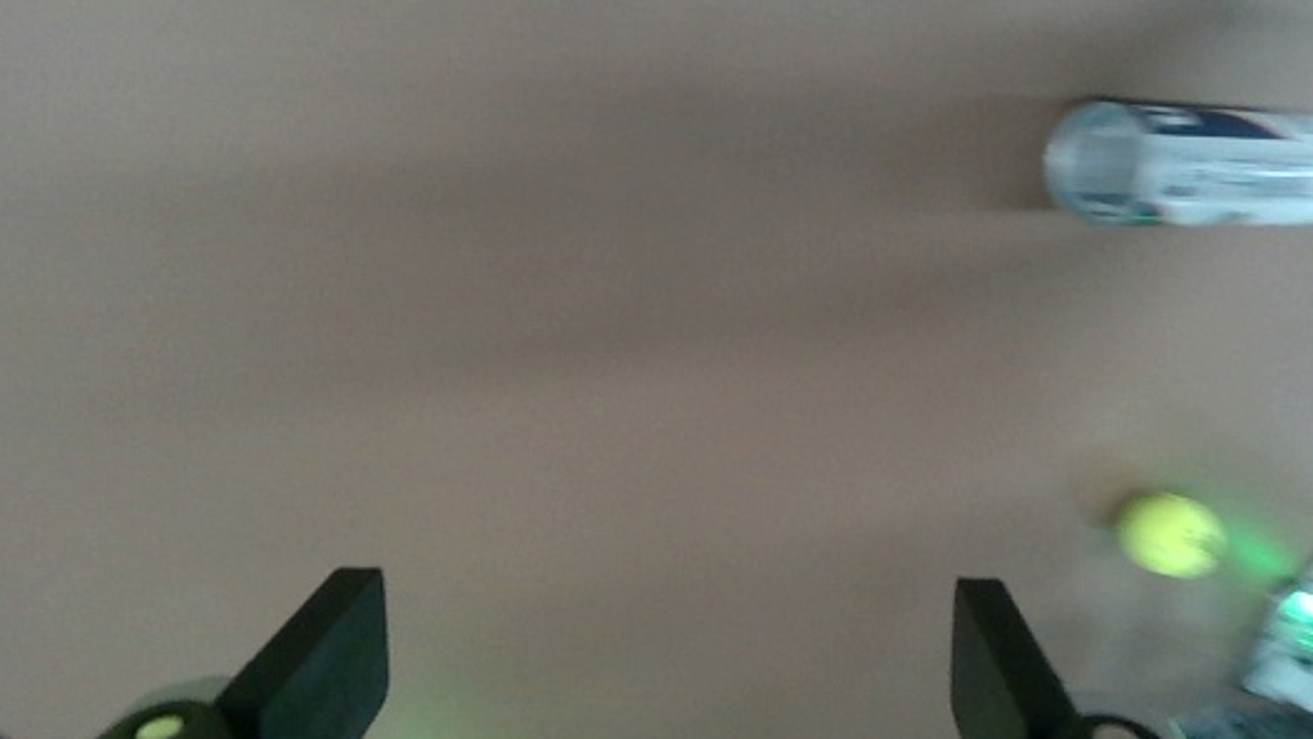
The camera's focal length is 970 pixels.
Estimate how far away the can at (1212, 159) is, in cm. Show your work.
True span ≈ 7.2 cm
Endpoints: (1208, 225), (1216, 108)
Span in the image = sqrt((1216 - 1208)^2 + (225 - 108)^2) = 117 px
Distance = focal length * true span / span in the image = 970 * 7.2 / 117 = 59.7 cm
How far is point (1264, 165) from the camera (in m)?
0.593
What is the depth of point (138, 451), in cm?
46.2
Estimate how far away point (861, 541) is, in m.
0.712
